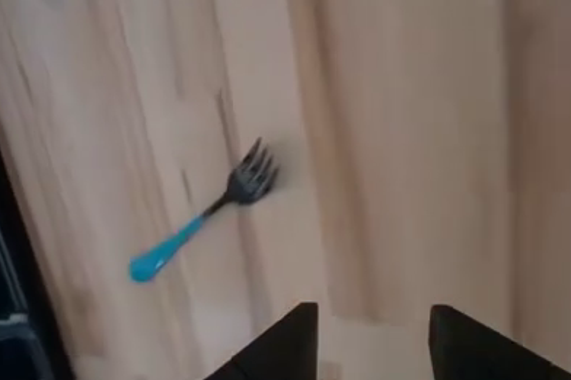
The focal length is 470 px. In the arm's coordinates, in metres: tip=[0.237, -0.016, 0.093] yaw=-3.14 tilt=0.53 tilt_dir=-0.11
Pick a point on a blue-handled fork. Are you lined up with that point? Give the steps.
Blue-handled fork: at (251, 181)
Going straight down, the gripper lands at: (493, 230)
Error right in the image ≈ -0.127 m
Error up in the image ≈ 0.012 m
Image right, in the arm's axes = (cos(yaw), sin(yaw)) = (cos(-3.14), sin(-3.14)) = (-1.000, -0.002)
Image up, in the arm's axes = (-sin(yaw), cos(yaw)) = (0.002, -1.000)
Move = error right × image right + error up × image up = -0.127 × (-1.000, -0.002) + 0.012 × (0.002, -1.000) = (0.127, -0.012) m
Goal = tip + move = (0.237, -0.016) + (0.127, -0.012) = (0.364, -0.028) m
Length of the move = √(0.127² + (-0.012)²) = 0.128 m
Lined up (within 0.02 m)? 0.128 ≥ 0.02, so no
